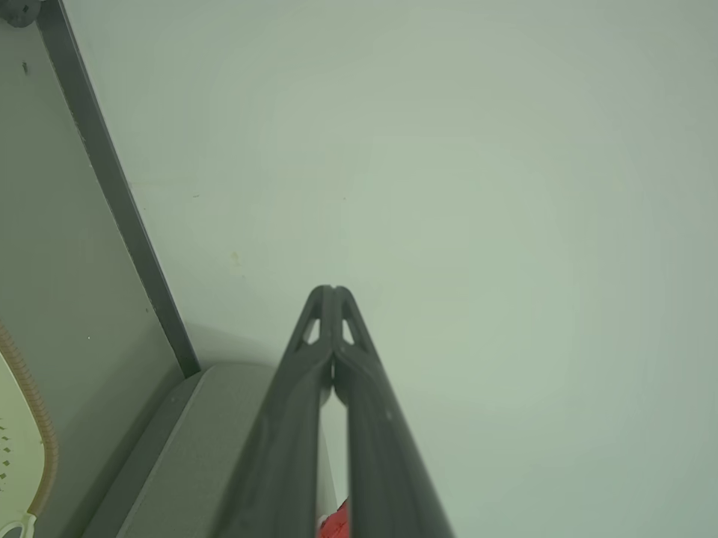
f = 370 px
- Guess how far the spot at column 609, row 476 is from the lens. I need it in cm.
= 91.0
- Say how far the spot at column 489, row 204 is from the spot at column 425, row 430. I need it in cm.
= 57.6
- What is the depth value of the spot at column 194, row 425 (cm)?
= 65.1
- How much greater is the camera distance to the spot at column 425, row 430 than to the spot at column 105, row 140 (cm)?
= 30.0
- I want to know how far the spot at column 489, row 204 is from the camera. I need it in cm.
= 60.8
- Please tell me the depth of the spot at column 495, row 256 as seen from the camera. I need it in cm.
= 65.1
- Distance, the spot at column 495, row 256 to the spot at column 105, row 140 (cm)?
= 70.5
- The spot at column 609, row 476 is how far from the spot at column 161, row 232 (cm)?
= 119.9
